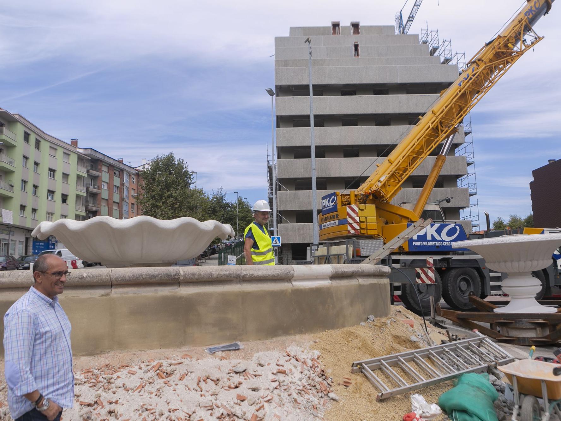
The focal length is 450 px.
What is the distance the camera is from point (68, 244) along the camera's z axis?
523 cm

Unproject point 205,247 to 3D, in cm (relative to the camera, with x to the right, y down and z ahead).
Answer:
(-98, 49, 588)

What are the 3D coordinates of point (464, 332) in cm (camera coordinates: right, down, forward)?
(352, 234, 862)

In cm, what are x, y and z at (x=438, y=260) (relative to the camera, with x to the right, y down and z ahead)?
(437, 138, 1247)

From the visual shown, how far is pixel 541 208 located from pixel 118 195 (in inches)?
2473

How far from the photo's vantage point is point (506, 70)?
1583 cm

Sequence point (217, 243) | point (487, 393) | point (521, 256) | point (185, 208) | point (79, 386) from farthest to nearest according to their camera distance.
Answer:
point (217, 243) > point (185, 208) > point (521, 256) > point (487, 393) > point (79, 386)

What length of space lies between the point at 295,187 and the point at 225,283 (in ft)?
108

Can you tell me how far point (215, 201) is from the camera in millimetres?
49139

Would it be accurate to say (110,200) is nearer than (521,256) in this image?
No

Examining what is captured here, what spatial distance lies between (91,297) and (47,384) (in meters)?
1.88

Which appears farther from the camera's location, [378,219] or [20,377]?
[378,219]

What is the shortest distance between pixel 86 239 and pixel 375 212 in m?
10.3

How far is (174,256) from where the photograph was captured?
214 inches

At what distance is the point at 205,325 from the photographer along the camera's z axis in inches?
172

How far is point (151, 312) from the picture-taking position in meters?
4.22

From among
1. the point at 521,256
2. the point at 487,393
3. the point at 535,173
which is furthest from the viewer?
the point at 535,173

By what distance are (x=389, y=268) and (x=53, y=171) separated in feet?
152

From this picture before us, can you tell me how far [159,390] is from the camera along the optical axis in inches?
144

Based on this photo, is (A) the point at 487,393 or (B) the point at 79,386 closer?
(B) the point at 79,386

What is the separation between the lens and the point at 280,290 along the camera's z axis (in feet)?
15.5

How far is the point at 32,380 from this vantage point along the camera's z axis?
217 cm

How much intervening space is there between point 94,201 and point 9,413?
56385 millimetres
